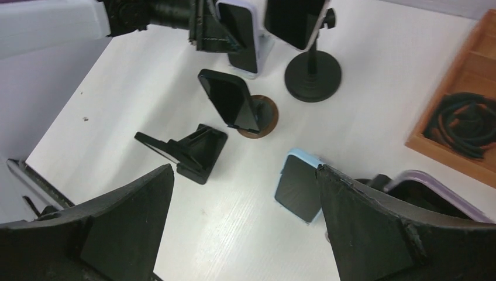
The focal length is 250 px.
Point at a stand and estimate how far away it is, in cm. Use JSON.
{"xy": [312, 85], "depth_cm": 48.9}
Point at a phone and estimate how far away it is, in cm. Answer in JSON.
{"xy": [293, 20], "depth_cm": 31.3}
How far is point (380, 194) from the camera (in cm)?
9.7
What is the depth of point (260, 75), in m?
0.542
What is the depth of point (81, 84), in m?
0.671
